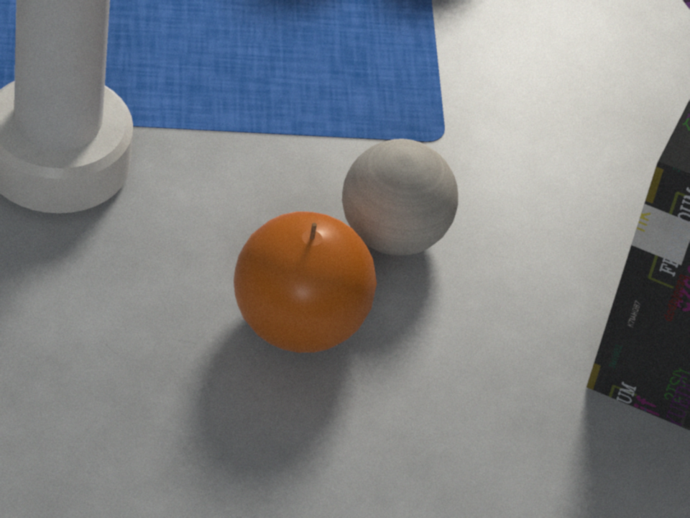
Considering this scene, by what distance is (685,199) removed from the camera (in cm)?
110.9

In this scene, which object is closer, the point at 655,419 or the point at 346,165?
the point at 655,419

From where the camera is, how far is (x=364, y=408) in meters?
1.201

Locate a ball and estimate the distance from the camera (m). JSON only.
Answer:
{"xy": [399, 197], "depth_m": 1.229}

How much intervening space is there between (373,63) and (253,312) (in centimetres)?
24.4

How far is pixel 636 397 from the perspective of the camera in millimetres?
1217

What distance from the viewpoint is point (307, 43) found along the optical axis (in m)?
1.379

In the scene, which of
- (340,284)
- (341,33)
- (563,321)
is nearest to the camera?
(340,284)

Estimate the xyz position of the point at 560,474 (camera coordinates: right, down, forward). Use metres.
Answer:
(0.110, 0.110, 1.188)

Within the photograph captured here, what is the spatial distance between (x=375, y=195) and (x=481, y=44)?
202 millimetres

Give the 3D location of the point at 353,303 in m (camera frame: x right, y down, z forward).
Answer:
(0.004, 0.023, 1.183)

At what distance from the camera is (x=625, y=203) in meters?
1.323

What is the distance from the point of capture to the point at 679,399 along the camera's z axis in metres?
1.204

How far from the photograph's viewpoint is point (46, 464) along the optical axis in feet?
3.784

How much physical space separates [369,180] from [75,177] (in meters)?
0.157

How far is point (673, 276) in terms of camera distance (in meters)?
1.147

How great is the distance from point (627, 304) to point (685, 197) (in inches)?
3.37

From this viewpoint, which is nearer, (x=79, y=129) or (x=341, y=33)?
(x=79, y=129)
